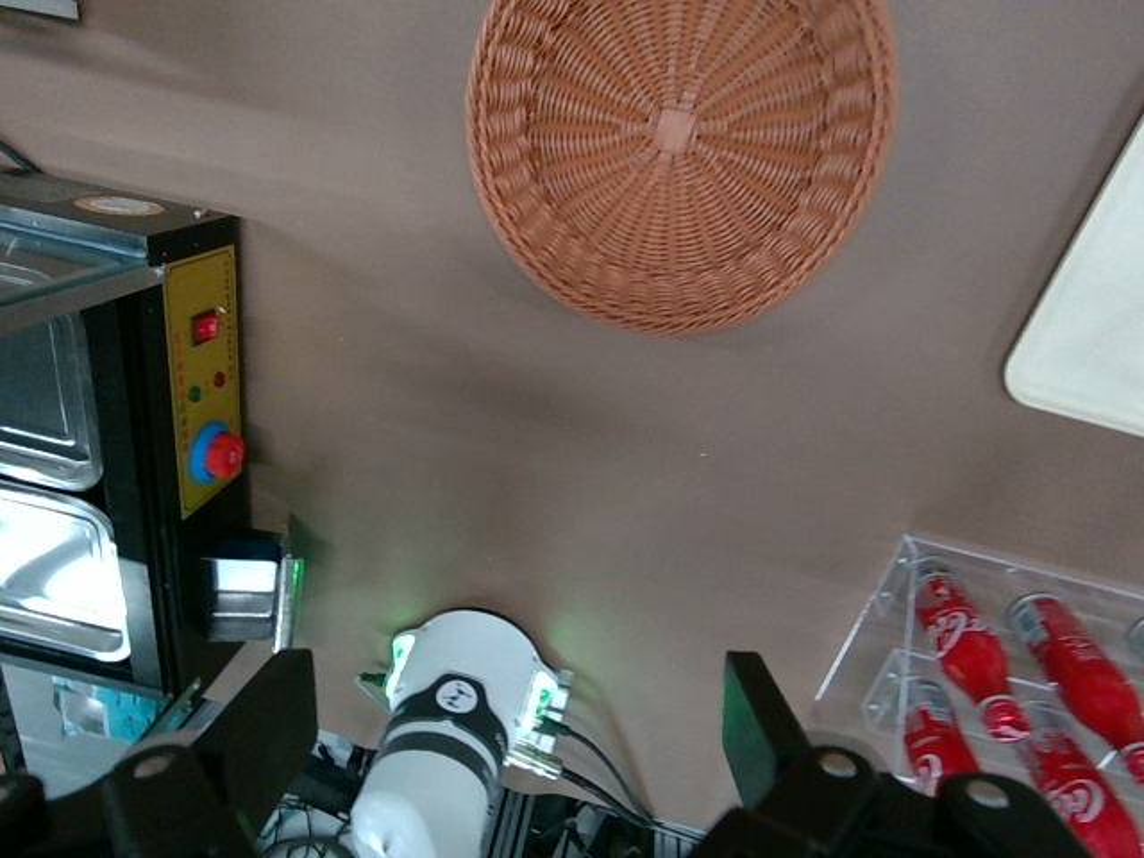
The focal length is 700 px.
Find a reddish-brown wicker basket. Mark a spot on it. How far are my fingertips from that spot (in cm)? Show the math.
Where the fingertips would meet: pixel (525, 660), depth ≈ 16.3 cm
Reddish-brown wicker basket: pixel (676, 156), depth ≈ 52.5 cm
Ahead = object depth − fingertip depth = 52.5 − 16.3 = 36.2 cm
Right of the fingertips ≈ 8.8 cm
Down from the fingertips ≈ -26.7 cm
Distance = √(ahead² + right² + down²) = √(36.2² + 8.8² + (-26.7)²) = 45.8 cm
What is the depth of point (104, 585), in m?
0.660
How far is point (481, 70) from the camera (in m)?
0.480
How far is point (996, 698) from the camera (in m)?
0.511
